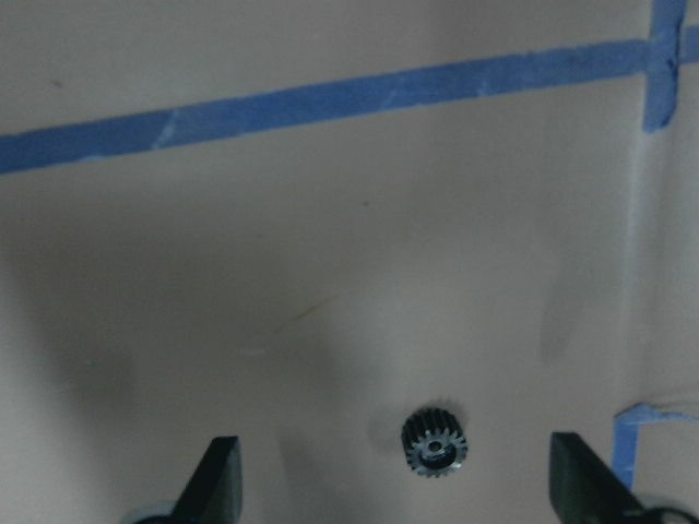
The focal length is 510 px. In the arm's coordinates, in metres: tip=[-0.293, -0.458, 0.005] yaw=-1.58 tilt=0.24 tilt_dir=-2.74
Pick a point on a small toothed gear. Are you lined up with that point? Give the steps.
Small toothed gear: pixel (435, 447)
Going straight down, the gripper lands at: (382, 410)
Offset right in the picture ~ 0.019 m
Offset up in the picture ~ -0.015 m
Picture right, in the arm's axes = (cos(yaw), sin(yaw)) = (cos(-1.58), sin(-1.58)) = (-0.009, -1.000)
Picture up, in the arm's axes = (-sin(yaw), cos(yaw)) = (1.000, -0.009)
Move = offset right * picture right + offset up * picture up = 0.019 * (-0.009, -1.000) + (-0.015) * (1.000, -0.009) = (-0.015, -0.019) m
Target = tip + move = (-0.293, -0.458) + (-0.015, -0.019) = (-0.308, -0.477) m
Length of the move = sqrt((-0.015)**2 + (-0.019)**2) = 0.024 m
Lined up (within 0.02 m)? 0.024 >= 0.02, so no
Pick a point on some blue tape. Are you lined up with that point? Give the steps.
Blue tape: pixel (663, 49)
Going straight down, the gripper lands at: (382, 410)
Offset right in the picture ~ 0.080 m
Offset up in the picture ~ 0.116 m
Picture right, in the arm's axes = (cos(yaw), sin(yaw)) = (cos(-1.58), sin(-1.58)) = (-0.009, -1.000)
Picture up, in the arm's axes = (-sin(yaw), cos(yaw)) = (1.000, -0.009)
Move = offset right * picture right + offset up * picture up = 0.080 * (-0.009, -1.000) + 0.116 * (1.000, -0.009) = (0.115, -0.081) m
Target = tip + move = (-0.293, -0.458) + (0.115, -0.081) = (-0.178, -0.539) m
Length of the move = sqrt(0.115**2 + (-0.081)**2) = 0.141 m
Lined up (within 0.02 m)? 0.141 >= 0.02, so no
